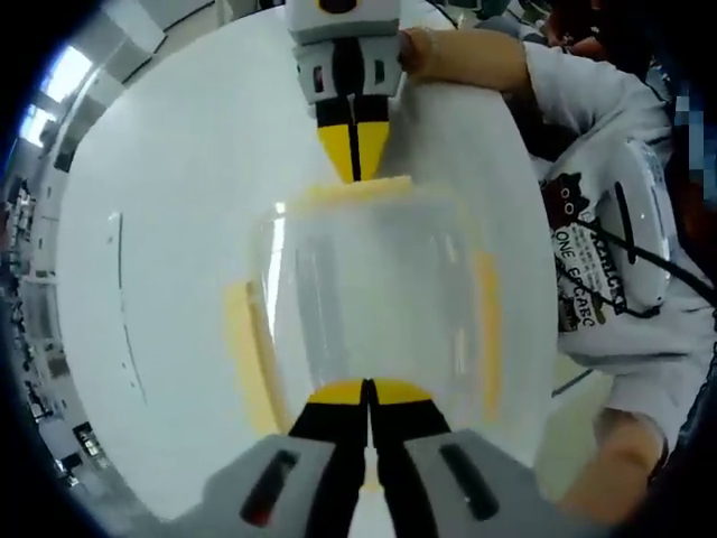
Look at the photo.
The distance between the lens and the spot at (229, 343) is 20.2 centimetres.
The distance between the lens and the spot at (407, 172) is 20.7 centimetres.
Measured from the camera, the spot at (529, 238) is 20.2 centimetres away.
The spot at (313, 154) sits 21.0 centimetres from the camera.
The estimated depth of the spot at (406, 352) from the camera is 19.9 centimetres.
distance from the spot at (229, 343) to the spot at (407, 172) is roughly 24.3 centimetres
